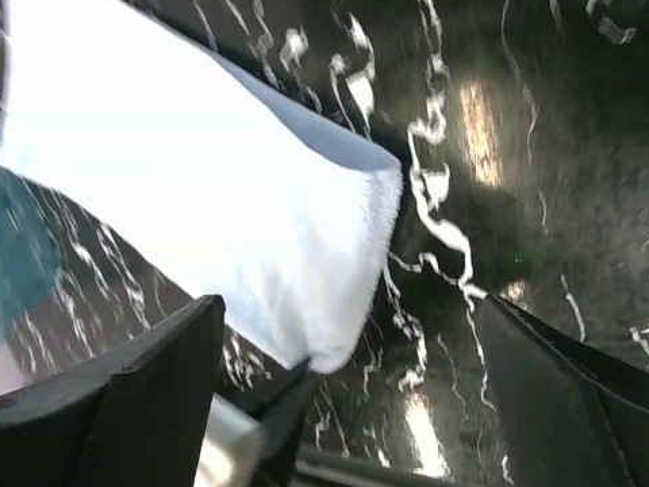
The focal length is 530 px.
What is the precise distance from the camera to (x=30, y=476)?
63 millimetres

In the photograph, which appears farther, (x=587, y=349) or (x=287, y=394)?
(x=287, y=394)

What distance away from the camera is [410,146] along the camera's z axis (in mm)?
270

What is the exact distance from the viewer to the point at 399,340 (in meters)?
0.326

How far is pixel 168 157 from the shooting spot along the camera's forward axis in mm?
372

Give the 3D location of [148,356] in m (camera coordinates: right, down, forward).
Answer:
(-0.032, 0.021, 0.099)

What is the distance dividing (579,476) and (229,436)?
144 mm

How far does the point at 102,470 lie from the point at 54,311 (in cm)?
61.0

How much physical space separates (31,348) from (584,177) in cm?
71.7

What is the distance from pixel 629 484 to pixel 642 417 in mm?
10

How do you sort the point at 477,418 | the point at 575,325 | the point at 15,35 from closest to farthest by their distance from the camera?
the point at 575,325 < the point at 477,418 < the point at 15,35

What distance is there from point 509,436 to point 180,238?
1.053 feet

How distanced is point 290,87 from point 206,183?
0.096m

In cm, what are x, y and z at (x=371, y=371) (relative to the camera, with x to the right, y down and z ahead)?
(3.1, 8.5, 35.1)

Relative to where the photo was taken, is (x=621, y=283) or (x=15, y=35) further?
(x=15, y=35)

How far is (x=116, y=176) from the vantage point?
41.4 cm

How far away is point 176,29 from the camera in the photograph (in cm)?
33.6

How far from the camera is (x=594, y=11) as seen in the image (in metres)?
0.198

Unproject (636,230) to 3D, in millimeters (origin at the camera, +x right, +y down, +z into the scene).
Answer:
(135, -6, 219)

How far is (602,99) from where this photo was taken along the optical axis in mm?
208

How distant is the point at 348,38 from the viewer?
268 millimetres

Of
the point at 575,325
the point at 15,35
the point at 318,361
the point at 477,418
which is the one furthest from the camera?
the point at 15,35

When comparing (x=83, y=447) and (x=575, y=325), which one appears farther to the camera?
(x=575, y=325)
